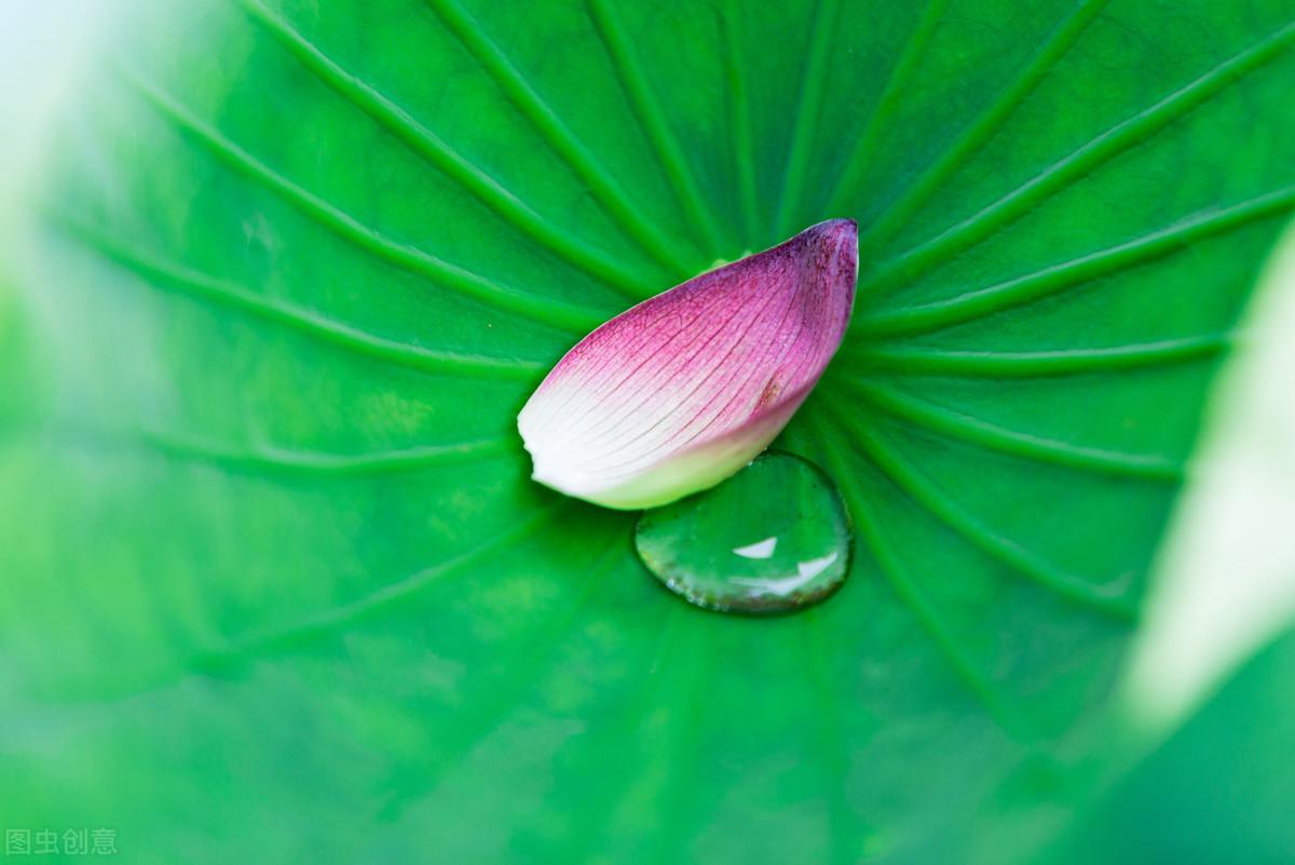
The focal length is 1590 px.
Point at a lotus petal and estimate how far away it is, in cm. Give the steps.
Position in the image: (694, 375)
Edges: (539, 481), (857, 260)
Span in the image = √((857 − 539)² + (481 − 260)²) = 387 px
Real span ≈ 7.5 cm
Distance = focal length × real span ÷ span in the image = 1590 × 7.5 ÷ 387 = 30.8 cm
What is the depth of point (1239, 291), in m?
0.308
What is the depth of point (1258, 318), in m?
0.302
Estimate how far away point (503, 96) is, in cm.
33.6
